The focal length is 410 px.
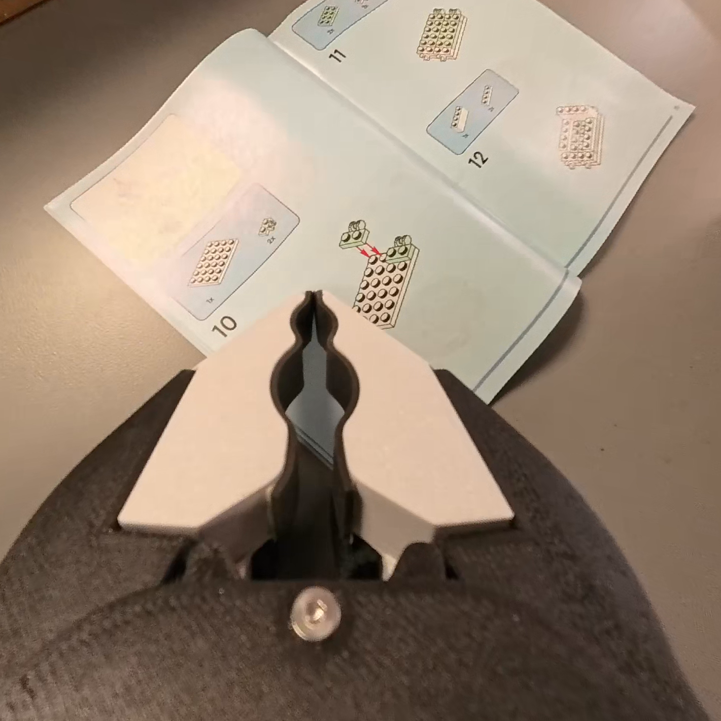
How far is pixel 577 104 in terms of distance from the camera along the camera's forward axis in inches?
7.91

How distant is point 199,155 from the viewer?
0.15 m

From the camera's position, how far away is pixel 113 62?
15.5 cm

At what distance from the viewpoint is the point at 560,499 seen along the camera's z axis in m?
0.07

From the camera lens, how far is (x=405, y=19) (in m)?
0.19

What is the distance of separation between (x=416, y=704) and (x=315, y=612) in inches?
0.56

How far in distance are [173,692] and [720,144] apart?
0.974 ft

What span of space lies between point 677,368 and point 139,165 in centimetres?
23.0

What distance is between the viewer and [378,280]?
6.25 inches

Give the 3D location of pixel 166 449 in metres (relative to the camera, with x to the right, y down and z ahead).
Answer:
(-0.036, 0.016, 0.074)

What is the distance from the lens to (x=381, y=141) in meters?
0.17

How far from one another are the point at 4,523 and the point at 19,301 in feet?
0.23

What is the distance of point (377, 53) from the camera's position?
0.597ft

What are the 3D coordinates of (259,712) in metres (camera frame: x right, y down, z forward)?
(-0.011, 0.036, 0.044)

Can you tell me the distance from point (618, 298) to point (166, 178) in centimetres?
19.1

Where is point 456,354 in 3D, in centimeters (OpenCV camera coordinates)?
(3.5, -0.4, 16.0)

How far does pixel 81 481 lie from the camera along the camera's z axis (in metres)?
0.07

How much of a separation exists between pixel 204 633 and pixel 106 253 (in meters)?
0.14
